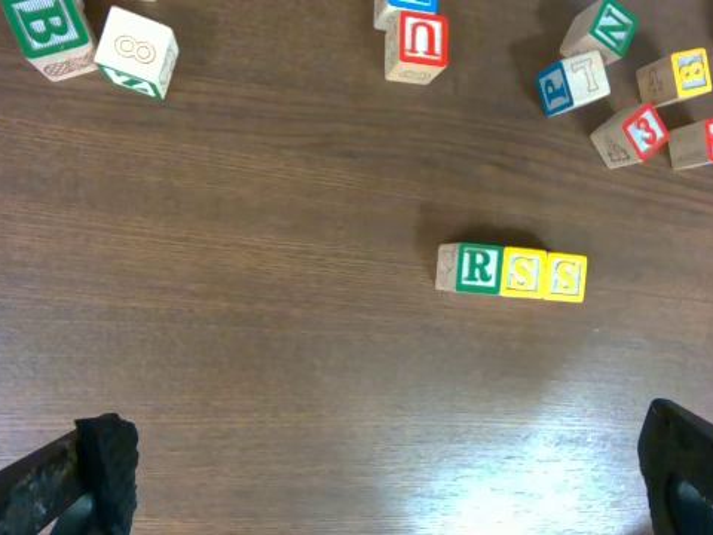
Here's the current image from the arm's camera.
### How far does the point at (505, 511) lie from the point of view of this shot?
About 33.3 cm

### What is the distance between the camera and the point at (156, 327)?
About 28.0 cm

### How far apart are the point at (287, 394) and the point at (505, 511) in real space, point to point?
About 17.8 cm

